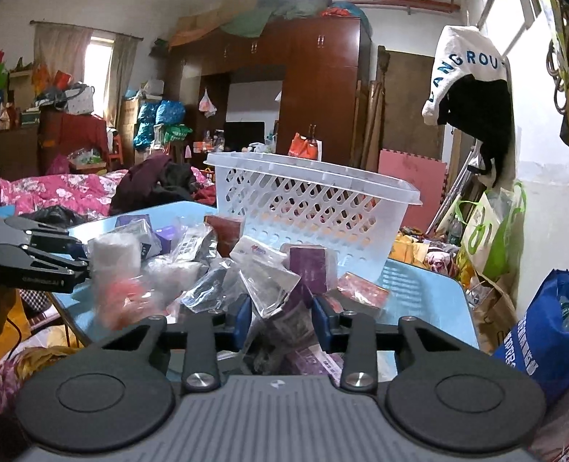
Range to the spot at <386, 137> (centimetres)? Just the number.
262.7
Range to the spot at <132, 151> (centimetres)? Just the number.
312.9
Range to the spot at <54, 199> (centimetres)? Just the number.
111.7
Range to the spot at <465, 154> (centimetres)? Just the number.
219.4
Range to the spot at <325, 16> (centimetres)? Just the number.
208.3
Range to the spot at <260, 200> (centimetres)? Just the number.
34.2
